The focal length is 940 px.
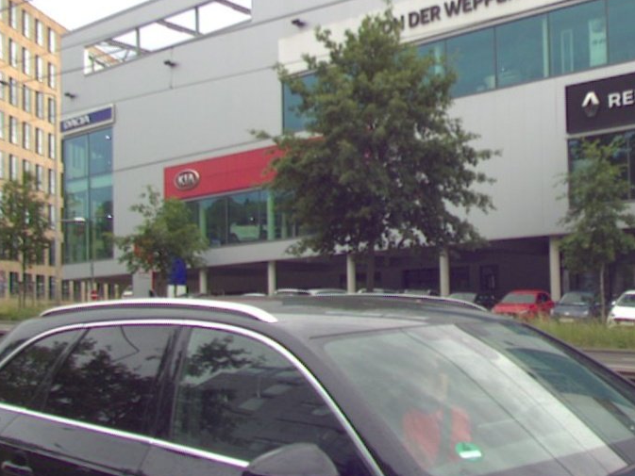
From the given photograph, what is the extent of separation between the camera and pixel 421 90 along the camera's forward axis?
35.6m

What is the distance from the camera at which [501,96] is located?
41803mm

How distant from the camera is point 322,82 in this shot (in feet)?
107

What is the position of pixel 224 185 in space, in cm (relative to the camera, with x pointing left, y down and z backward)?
(518, -291, -5486)

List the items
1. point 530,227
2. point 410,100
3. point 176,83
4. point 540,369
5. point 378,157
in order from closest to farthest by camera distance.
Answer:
point 540,369 → point 410,100 → point 378,157 → point 530,227 → point 176,83

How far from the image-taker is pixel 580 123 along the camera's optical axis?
127 feet

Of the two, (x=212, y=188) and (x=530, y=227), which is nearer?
(x=530, y=227)

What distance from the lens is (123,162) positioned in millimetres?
62424

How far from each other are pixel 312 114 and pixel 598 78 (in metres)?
12.4

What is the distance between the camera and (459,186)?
32.4 metres

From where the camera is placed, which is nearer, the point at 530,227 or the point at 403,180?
the point at 403,180

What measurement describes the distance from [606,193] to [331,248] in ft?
37.9

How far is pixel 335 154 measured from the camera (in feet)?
109

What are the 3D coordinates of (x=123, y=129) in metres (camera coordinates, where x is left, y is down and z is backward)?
(12.29, -6.80, -62.73)

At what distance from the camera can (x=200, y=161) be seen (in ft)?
187

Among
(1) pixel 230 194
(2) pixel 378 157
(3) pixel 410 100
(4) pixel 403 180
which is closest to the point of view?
(4) pixel 403 180

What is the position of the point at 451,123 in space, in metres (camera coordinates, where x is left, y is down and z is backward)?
(-5.12, -4.22, -35.23)

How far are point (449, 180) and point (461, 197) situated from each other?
7.01 feet

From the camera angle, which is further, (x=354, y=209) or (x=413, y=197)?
(x=354, y=209)

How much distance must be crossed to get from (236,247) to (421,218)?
22.3 metres

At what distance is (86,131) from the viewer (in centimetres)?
6534

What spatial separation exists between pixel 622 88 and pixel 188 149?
28299 millimetres

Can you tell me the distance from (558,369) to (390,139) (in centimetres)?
2807
